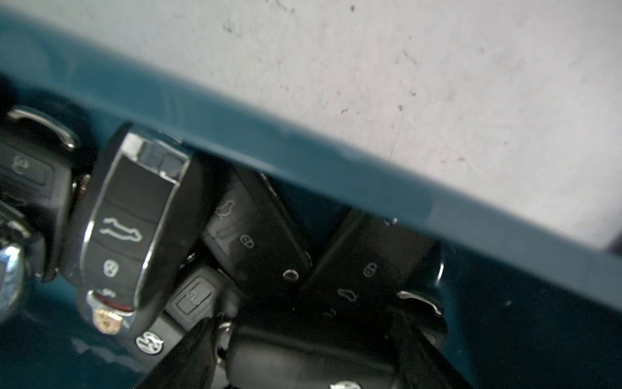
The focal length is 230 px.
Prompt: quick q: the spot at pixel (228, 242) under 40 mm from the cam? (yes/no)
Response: No.

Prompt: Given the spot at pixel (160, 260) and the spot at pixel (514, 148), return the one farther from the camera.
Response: The spot at pixel (514, 148).

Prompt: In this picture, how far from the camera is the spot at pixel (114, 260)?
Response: 64 mm.

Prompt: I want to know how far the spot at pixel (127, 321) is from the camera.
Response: 75 mm.

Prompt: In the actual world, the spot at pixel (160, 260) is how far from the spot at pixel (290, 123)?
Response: 60 mm.

